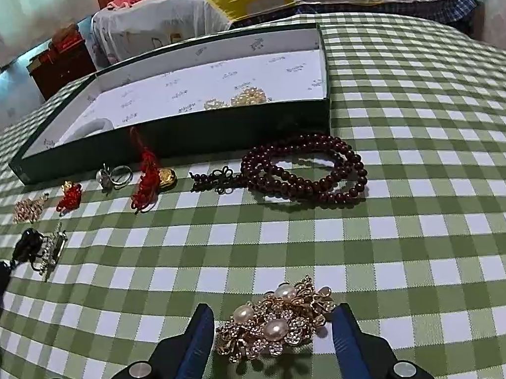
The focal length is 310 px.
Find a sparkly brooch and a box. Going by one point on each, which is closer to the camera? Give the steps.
Sparkly brooch: at (288, 315), depth ≈ 12.3 cm
Box: at (162, 94), depth ≈ 30.6 cm
Compare the depths: 12.3 < 30.6
Closer to the camera: sparkly brooch
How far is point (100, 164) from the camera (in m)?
0.231
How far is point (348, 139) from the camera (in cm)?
20.2
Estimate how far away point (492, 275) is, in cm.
12.4
